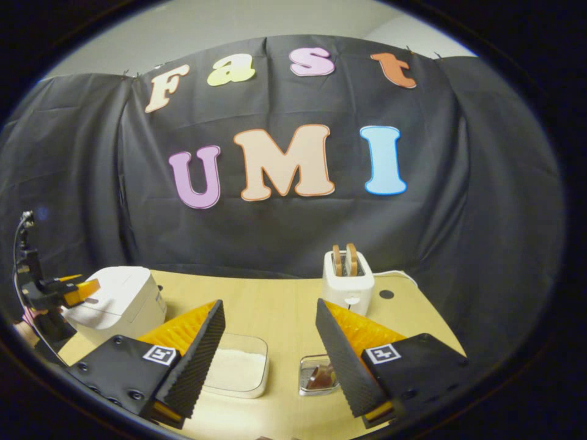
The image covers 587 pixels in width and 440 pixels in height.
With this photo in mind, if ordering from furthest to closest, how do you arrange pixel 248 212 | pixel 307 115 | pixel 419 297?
1. pixel 248 212
2. pixel 307 115
3. pixel 419 297

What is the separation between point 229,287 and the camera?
0.66 metres

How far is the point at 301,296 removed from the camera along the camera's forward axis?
24.35 inches

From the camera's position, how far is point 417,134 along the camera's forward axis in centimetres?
63.2

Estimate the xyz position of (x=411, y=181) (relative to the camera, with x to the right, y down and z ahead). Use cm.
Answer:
(47.3, -17.7, 67.2)

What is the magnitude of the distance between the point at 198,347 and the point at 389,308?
0.62m

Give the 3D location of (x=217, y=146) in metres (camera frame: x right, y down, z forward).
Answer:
(-0.298, -0.340, 0.706)

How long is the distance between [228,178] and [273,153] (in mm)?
212

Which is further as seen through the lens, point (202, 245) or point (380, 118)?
point (202, 245)

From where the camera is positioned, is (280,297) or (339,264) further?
(280,297)

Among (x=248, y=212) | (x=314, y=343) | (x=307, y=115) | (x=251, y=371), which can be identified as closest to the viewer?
(x=251, y=371)

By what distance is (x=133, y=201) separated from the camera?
0.80 meters

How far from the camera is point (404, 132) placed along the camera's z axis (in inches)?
25.22

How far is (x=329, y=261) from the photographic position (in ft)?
1.81

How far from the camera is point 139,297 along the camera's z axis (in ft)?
0.97

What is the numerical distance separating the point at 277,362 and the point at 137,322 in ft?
1.09

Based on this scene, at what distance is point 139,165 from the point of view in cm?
77.4

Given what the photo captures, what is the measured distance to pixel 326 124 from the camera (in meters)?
0.66

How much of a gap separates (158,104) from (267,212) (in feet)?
2.88

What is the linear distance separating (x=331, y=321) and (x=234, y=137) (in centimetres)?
77.3

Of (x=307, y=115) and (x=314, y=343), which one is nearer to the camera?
(x=314, y=343)

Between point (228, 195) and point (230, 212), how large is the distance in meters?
0.09

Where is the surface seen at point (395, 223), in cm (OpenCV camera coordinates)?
(40.0, 1.2, 69.9)
